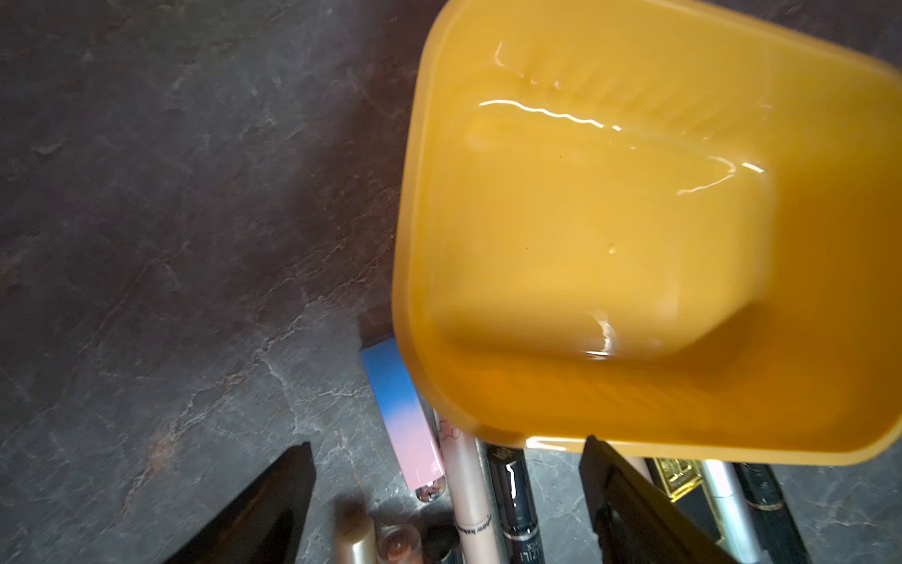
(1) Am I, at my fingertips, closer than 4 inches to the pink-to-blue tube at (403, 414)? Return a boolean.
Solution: true
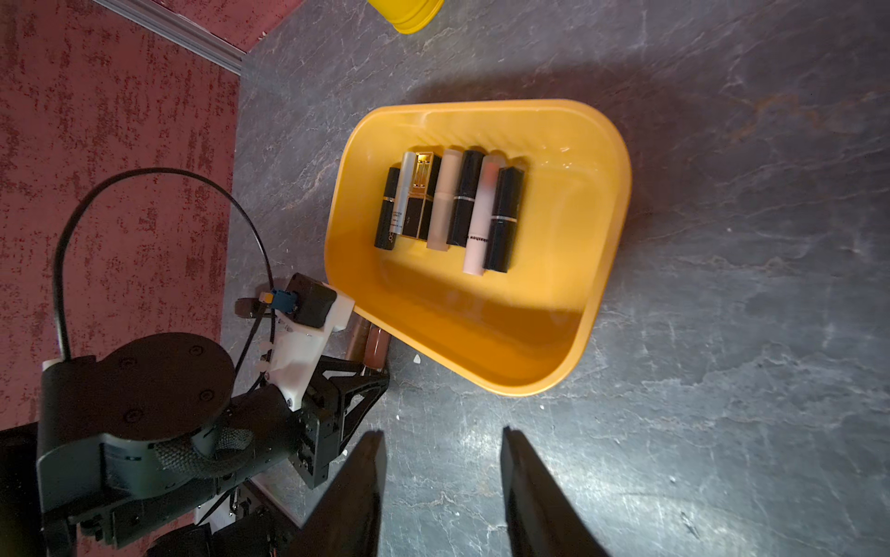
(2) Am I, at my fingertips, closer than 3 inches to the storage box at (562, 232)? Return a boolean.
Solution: false
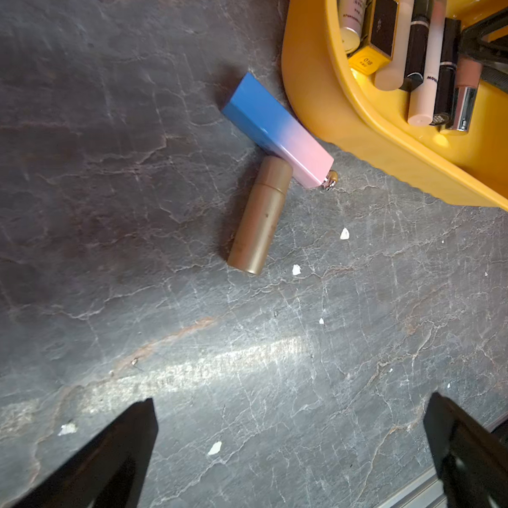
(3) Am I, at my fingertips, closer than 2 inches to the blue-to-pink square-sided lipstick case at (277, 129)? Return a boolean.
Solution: false
